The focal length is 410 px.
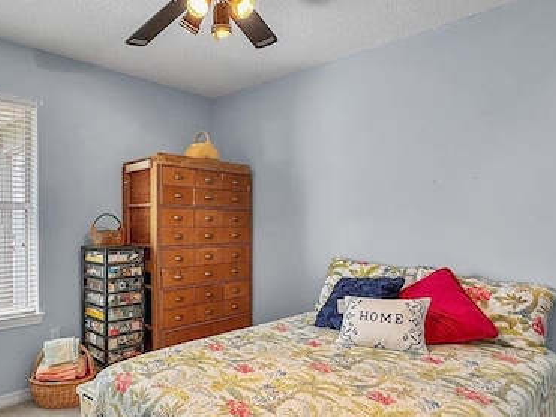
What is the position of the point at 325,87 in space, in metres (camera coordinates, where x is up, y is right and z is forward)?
(0.97, 0.37, 3.60)

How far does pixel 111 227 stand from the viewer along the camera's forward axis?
3.43 meters

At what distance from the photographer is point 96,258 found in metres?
3.08

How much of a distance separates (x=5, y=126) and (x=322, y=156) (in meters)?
2.49

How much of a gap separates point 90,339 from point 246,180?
2.01m

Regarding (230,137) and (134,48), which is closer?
(134,48)

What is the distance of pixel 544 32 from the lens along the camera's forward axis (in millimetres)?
2688

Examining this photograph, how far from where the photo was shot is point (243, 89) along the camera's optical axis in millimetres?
4174

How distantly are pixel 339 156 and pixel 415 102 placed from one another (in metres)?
0.67

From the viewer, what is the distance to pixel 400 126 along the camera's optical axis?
3.19 metres

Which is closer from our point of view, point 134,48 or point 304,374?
point 304,374

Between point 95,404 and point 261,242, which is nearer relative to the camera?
point 95,404

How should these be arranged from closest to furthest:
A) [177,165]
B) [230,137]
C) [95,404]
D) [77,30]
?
[95,404] → [77,30] → [177,165] → [230,137]

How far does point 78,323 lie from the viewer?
3165mm

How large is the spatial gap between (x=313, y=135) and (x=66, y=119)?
2033mm

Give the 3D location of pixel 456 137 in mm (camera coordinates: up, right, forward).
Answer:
(447, 1148, 2950)

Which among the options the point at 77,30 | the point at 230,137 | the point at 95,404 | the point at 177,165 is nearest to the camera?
the point at 95,404

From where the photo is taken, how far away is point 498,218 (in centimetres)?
276

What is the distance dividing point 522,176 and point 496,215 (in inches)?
10.3

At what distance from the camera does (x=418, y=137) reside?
3.10m

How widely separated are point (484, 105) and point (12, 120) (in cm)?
327

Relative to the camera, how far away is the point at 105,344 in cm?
298

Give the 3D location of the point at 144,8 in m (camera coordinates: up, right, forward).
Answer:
(1.21, -0.83, 2.58)
